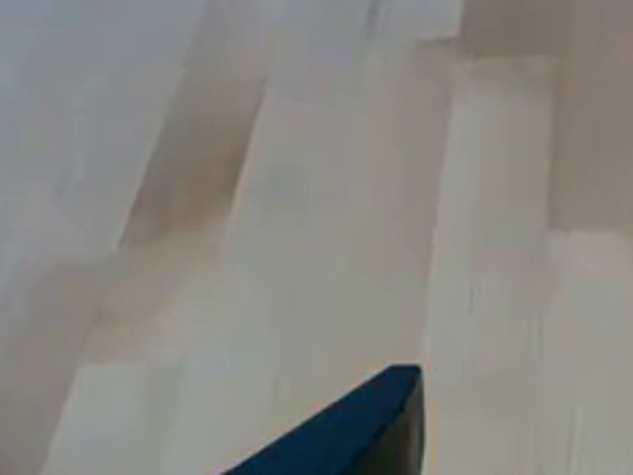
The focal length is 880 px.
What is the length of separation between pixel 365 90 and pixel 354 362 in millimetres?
141

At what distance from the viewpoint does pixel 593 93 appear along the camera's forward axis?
1.238 ft

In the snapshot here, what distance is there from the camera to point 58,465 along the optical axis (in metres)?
0.36

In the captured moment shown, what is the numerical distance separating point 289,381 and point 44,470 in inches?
3.78

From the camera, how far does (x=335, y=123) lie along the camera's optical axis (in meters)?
0.41

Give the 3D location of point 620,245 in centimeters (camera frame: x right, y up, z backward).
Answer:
(11.9, -0.3, -33.2)

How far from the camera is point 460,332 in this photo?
13.17 inches

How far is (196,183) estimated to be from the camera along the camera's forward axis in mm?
421

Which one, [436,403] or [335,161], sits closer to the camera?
[436,403]

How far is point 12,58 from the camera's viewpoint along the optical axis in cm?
51.2

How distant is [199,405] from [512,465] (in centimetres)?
12.4

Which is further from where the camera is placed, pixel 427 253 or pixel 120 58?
pixel 120 58

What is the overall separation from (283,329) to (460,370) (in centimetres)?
7.5

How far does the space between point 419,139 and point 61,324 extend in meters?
0.17

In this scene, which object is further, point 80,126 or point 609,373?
point 80,126

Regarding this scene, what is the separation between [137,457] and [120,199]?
0.420 ft

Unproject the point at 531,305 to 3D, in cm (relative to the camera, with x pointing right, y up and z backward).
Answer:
(8.2, -2.6, -33.0)

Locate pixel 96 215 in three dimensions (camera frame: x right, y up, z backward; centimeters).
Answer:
(-9.5, 1.0, -42.8)

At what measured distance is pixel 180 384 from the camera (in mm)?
363

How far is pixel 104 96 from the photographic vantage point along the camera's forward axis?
1.553 ft

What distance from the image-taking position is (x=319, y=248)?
37.8 cm

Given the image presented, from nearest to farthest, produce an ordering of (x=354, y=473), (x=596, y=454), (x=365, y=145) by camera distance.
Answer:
1. (x=354, y=473)
2. (x=596, y=454)
3. (x=365, y=145)

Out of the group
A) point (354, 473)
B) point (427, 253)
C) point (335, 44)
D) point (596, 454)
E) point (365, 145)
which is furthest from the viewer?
point (335, 44)
